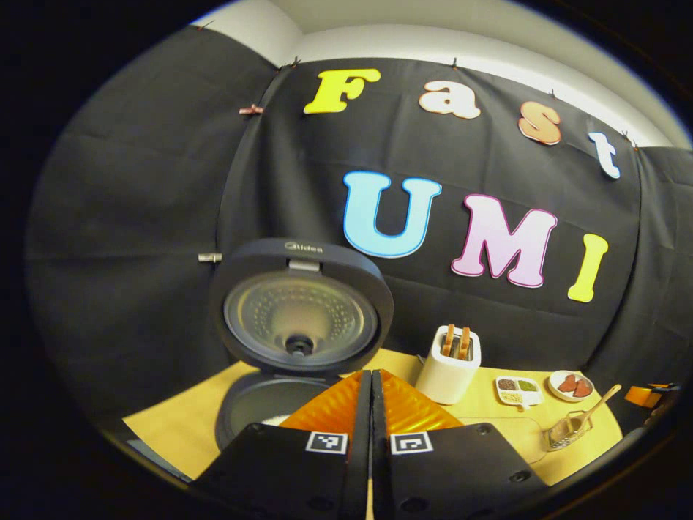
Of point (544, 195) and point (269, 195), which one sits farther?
point (269, 195)

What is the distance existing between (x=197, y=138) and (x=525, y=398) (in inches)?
56.39

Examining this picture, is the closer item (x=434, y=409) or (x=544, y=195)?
(x=434, y=409)

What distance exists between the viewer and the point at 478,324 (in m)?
0.679

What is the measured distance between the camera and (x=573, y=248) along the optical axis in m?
0.528

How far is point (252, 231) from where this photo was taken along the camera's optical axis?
885 millimetres

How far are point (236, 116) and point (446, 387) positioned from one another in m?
1.289

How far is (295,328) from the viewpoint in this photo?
0.300m

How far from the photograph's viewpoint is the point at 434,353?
455mm

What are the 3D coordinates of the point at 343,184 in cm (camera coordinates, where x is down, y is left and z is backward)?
(-30.3, 1.5, -78.7)

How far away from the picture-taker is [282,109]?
80.3 cm

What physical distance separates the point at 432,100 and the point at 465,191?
438mm

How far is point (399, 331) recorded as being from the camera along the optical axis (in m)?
0.765

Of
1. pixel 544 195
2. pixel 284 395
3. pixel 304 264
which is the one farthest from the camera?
pixel 544 195

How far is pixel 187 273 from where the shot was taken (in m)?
0.733

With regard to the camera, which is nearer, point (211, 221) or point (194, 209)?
point (194, 209)

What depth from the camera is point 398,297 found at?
29.96 inches

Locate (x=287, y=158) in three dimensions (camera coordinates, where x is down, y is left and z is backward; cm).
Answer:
(-44.6, 23.8, -81.7)

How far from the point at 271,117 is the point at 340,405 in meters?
1.121

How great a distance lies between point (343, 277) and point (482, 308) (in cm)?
65.8

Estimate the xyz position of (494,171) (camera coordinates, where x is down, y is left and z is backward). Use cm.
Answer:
(-34.3, -48.0, -61.0)

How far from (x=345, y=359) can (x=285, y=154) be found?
84.3 cm

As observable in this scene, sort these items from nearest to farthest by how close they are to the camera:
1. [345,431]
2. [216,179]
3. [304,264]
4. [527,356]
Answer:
[345,431] → [304,264] → [527,356] → [216,179]
